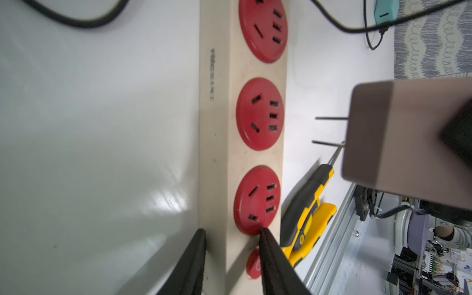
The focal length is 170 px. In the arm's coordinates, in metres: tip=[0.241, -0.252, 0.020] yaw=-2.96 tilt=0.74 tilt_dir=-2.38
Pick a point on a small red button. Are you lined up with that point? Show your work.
Small red button: pixel (253, 265)
Going straight down, the gripper lands at: (233, 237)
Gap right in the picture ≈ 0.005 m
Gap up in the picture ≈ -0.011 m
Picture right, in the arm's axes = (cos(yaw), sin(yaw)) = (cos(-2.96), sin(-2.96)) = (-0.984, -0.181)
Picture up, in the arm's axes = (-sin(yaw), cos(yaw)) = (0.181, -0.984)
Move = gap right × picture right + gap up × picture up = 0.005 × (-0.984, -0.181) + (-0.011) × (0.181, -0.984) = (-0.007, 0.010) m
New position = tip + move = (0.241, -0.252) + (-0.007, 0.010) = (0.234, -0.242) m
Length of the move = √((-0.007)² + 0.010²) = 0.012 m
Lined up (within 0.02 m)? 0.012 < 0.02, so yes
